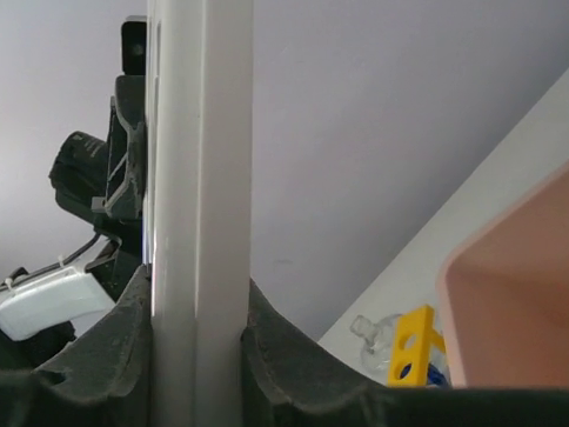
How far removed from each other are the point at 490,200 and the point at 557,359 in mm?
348

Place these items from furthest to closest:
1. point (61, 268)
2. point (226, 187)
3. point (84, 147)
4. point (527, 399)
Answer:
point (61, 268) > point (84, 147) > point (226, 187) > point (527, 399)

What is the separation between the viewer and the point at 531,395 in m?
0.037

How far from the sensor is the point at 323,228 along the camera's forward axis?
886 millimetres

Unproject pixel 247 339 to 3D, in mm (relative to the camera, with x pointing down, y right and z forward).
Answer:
(23, -7, 92)

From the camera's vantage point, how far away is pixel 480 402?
0.036 m

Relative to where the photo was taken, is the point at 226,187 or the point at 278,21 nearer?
the point at 226,187

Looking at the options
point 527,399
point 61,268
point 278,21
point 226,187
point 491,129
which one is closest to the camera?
point 527,399

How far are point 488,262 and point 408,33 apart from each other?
1.643ft

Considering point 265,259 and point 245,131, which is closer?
point 245,131

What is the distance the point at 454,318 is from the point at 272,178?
0.527 m

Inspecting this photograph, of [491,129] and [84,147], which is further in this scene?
[491,129]

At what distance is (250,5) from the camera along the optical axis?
0.364 ft

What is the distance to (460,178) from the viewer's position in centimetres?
86.9

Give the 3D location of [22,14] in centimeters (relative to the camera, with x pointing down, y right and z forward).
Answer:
(-31.6, -41.3, 74.8)

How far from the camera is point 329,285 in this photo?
918 millimetres

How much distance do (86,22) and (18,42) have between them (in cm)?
12.0

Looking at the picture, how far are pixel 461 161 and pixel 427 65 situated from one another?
164 millimetres

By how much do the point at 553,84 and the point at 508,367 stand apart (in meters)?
0.618

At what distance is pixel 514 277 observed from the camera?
0.404m

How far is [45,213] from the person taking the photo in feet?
2.793

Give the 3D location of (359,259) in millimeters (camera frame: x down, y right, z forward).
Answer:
(79, 124, 906)

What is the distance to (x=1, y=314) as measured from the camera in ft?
1.684
